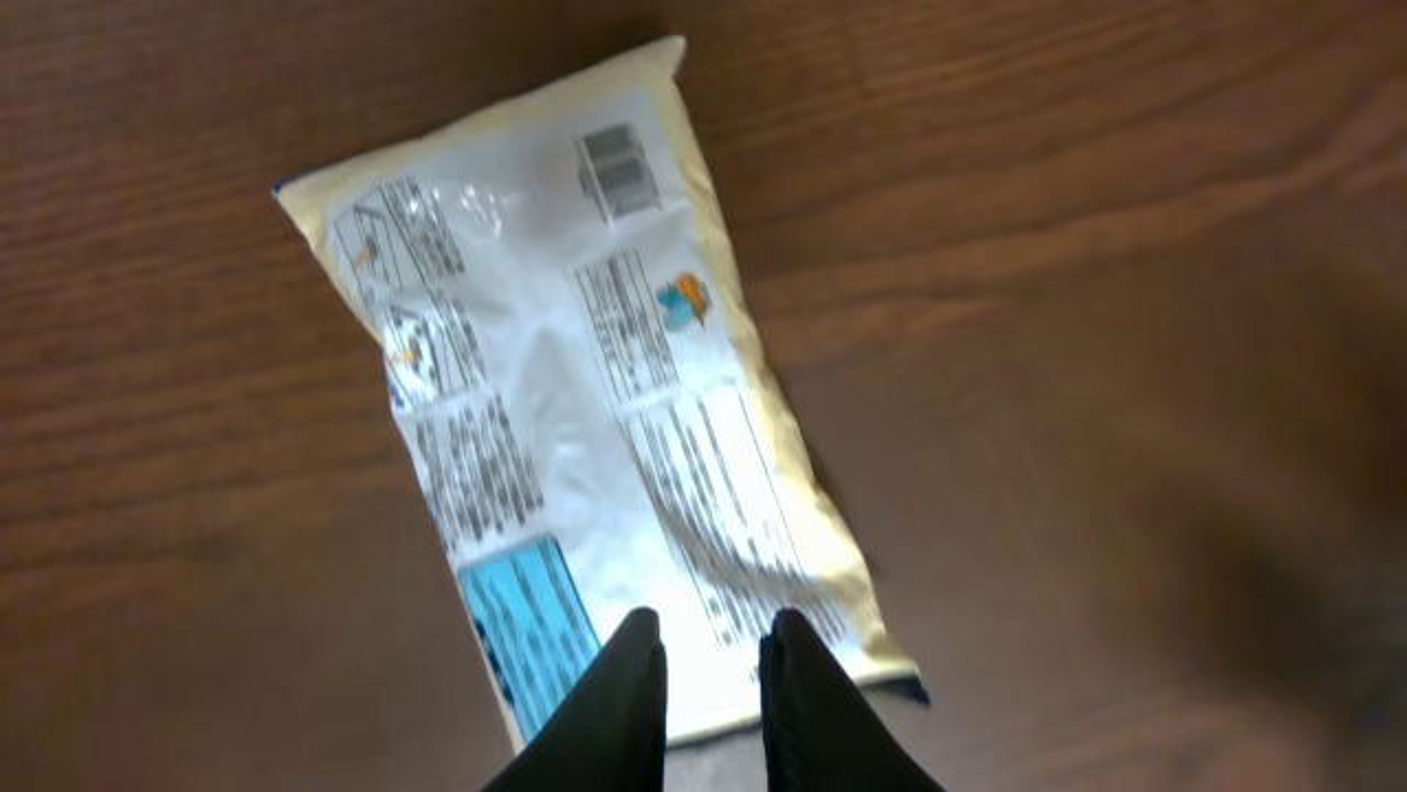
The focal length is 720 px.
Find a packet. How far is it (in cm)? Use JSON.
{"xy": [515, 234], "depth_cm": 20.0}
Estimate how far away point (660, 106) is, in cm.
20.6
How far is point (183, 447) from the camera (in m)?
0.23
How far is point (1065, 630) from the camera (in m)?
0.26
